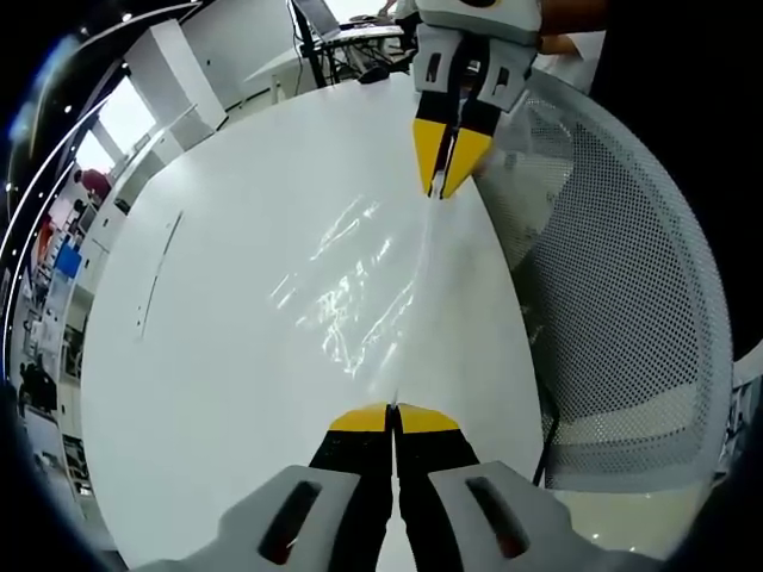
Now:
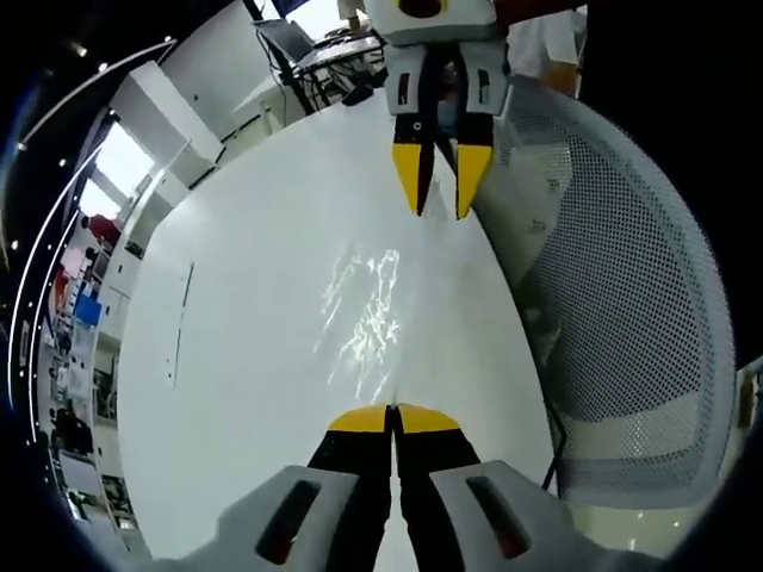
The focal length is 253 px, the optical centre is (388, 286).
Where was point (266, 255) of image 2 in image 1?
[258, 217]
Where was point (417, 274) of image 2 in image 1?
[418, 253]
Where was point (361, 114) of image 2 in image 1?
[375, 94]
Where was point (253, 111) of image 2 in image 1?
[264, 83]
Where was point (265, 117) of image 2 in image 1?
[274, 91]
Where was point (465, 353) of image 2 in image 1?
[461, 339]
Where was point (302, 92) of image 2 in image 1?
[318, 68]
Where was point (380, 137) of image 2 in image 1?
[393, 119]
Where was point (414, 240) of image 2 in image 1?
[419, 221]
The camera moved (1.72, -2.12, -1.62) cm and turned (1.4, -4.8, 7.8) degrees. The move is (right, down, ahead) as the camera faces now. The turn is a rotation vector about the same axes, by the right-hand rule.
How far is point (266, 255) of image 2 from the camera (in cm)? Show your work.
Same point in image 1: (258, 217)
Lens distortion: too large to triangulate
Depth ≈ 37.3 cm
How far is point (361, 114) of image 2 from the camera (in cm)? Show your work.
Same point in image 1: (375, 94)
Lens distortion: too large to triangulate
Depth ≈ 50.6 cm
